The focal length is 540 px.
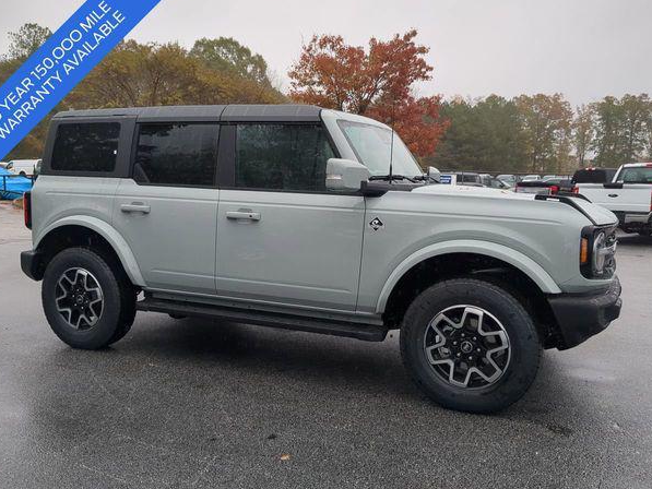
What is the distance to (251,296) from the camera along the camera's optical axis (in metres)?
4.18

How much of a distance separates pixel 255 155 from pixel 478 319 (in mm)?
2046

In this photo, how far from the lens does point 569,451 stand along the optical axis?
314cm

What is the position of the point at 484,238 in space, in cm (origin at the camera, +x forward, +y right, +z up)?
(353, 102, 4)

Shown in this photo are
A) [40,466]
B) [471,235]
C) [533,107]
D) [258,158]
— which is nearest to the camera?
[40,466]

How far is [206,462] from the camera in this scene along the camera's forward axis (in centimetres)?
291

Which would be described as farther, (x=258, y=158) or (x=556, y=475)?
(x=258, y=158)

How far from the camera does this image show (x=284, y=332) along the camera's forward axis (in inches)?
215

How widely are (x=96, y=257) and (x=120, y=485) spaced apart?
7.81ft

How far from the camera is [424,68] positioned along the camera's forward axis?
22.7 meters

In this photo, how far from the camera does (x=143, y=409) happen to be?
3.55 metres

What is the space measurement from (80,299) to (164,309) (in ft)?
2.87

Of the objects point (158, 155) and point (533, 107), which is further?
point (533, 107)

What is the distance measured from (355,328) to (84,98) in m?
24.4

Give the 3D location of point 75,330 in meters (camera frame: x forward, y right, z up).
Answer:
(4.69, -2.17, -0.74)

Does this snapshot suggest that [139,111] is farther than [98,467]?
Yes

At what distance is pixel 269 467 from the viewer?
2.88m

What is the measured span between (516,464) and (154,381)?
2.56 meters

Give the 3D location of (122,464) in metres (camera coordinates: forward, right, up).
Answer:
(2.87, -1.08, -1.17)

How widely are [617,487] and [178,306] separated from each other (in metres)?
3.21

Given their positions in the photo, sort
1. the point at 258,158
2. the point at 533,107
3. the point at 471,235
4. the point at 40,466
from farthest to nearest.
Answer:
the point at 533,107 → the point at 258,158 → the point at 471,235 → the point at 40,466

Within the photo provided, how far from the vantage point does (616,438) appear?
10.9 feet

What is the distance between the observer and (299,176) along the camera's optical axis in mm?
4032
